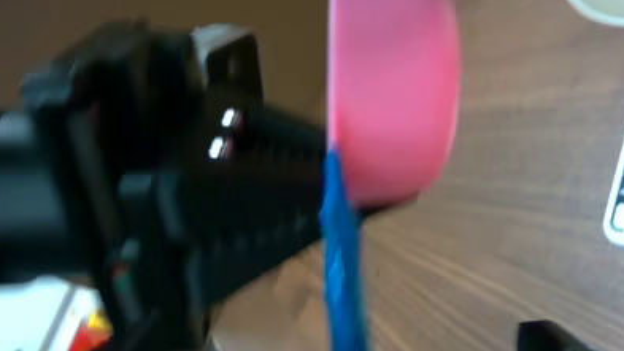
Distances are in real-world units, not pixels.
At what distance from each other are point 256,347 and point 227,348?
123 millimetres

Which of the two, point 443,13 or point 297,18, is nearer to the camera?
point 443,13

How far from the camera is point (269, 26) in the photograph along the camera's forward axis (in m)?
0.910

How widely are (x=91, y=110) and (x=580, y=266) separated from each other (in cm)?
27.2

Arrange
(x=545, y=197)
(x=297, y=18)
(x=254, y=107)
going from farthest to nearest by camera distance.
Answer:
(x=297, y=18)
(x=545, y=197)
(x=254, y=107)

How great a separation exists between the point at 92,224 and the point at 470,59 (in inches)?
17.03

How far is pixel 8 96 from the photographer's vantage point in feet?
2.697

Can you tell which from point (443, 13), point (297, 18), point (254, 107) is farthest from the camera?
point (297, 18)

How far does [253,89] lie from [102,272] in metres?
0.125

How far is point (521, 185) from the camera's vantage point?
363 mm

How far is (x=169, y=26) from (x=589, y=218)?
0.753 m

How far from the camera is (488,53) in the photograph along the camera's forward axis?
1.555 feet

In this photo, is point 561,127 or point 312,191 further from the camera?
point 561,127

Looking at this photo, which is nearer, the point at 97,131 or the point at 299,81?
the point at 97,131

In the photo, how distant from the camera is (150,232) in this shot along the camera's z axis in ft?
0.467

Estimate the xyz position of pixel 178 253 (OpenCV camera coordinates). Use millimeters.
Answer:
(-38, 22, 151)

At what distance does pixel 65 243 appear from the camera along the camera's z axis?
0.151 meters

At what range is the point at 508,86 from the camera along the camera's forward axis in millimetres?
421

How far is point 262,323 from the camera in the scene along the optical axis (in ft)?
2.384

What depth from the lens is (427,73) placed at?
0.122 meters

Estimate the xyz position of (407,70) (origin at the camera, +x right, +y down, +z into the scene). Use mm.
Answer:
(23, -25, 121)

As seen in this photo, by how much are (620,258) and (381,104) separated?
0.220m

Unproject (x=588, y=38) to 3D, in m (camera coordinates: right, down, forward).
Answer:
(0.202, -0.100, 0.358)
